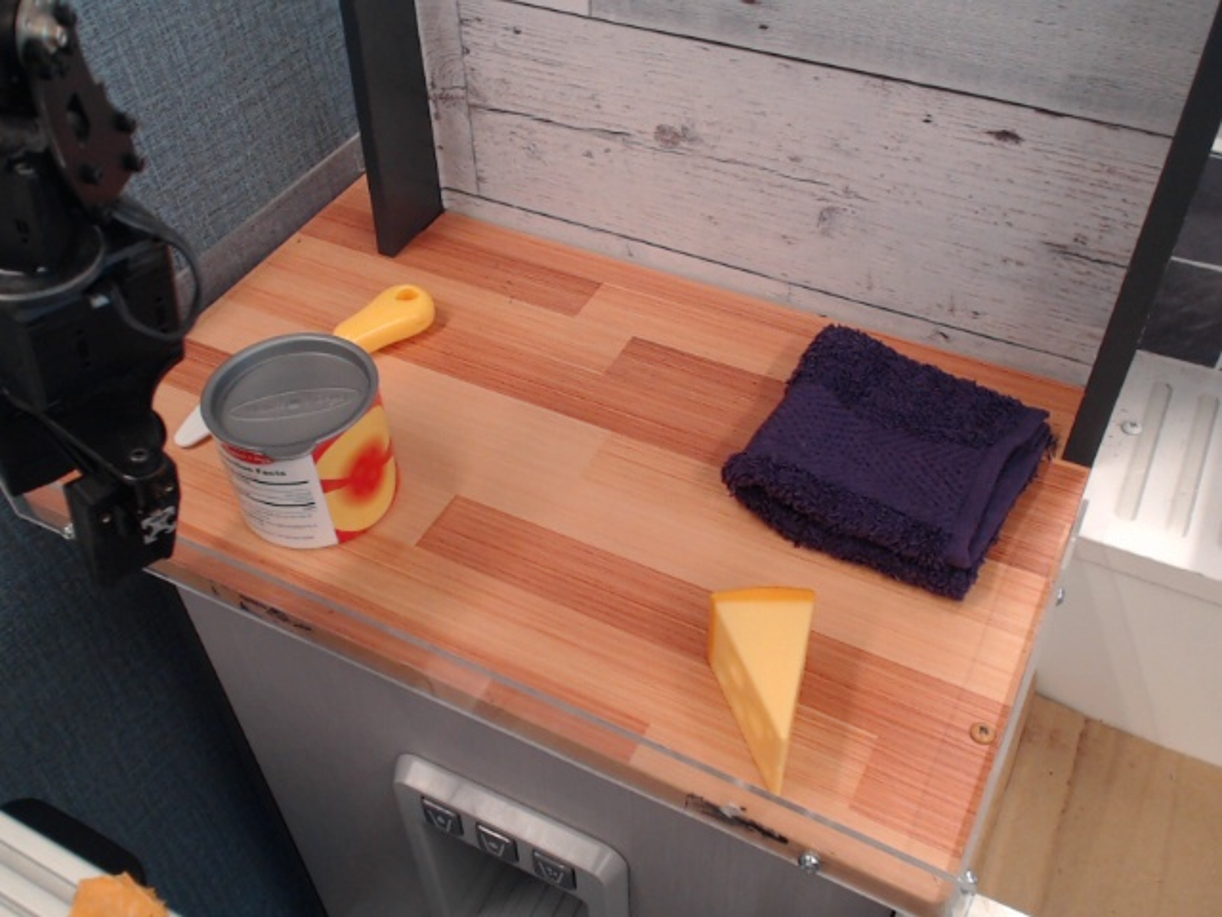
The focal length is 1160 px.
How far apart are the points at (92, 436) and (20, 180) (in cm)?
7.5
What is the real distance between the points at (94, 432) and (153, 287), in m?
0.044
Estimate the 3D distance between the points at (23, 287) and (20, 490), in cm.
11.6
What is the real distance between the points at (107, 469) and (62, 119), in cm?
10.1
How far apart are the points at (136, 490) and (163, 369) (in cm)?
3.7
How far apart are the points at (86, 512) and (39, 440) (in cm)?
6.9
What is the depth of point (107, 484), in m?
0.328
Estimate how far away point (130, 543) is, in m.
0.357
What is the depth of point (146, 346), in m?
0.338
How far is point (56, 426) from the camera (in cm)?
32.3
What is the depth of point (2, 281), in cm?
29.4
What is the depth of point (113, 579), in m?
0.353
